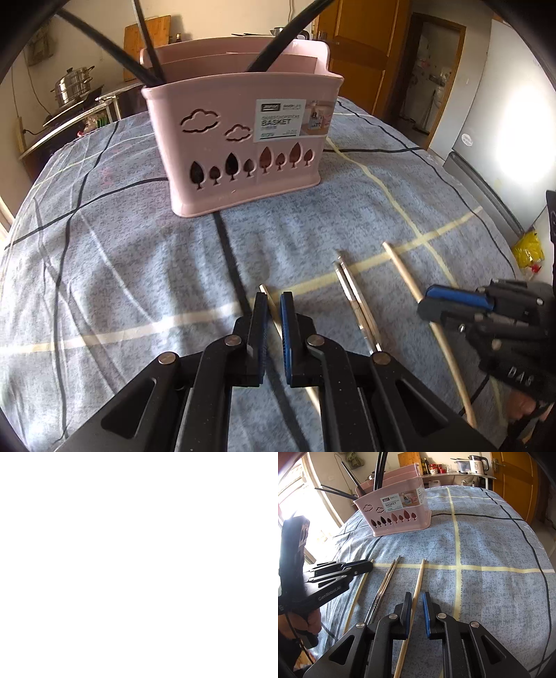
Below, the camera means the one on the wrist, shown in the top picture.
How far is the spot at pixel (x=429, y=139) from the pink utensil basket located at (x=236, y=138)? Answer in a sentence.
I get 2.993 m.
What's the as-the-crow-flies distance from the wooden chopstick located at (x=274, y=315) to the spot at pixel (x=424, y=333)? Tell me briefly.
roughly 0.111 m
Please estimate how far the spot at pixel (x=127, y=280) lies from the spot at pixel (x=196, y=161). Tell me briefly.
About 0.099 m.
